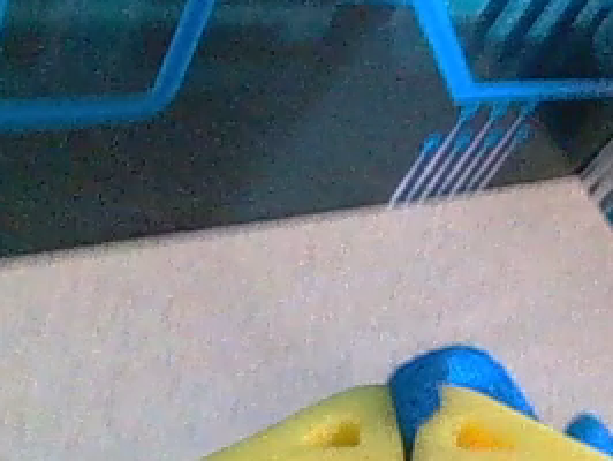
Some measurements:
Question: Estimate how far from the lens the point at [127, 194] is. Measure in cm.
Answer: The distance between the lens and the point at [127, 194] is 64 centimetres.

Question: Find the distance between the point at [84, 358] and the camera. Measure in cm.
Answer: The point at [84, 358] is at a depth of 63 centimetres.

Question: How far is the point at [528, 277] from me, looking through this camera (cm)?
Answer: Measured from the camera, the point at [528, 277] is 83 centimetres away.

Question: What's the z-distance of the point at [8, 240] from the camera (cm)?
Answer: From the lens, the point at [8, 240] is about 63 centimetres away.

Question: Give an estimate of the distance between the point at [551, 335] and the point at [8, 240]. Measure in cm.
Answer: A straight line from the point at [551, 335] to the point at [8, 240] would be 46 centimetres long.

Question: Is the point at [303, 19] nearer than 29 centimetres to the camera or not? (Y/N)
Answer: N

